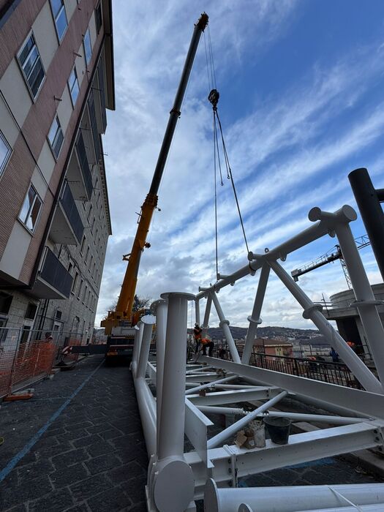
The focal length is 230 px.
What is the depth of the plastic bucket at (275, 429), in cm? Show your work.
Edge pixels: (277, 417), (277, 444)
Physical size ≈ 26.8 cm
Apparent size = 444 - 417 = 27 px
Distance = focal length · physical size / apparent size = 230 · 26.8 / 27 = 228.3 cm
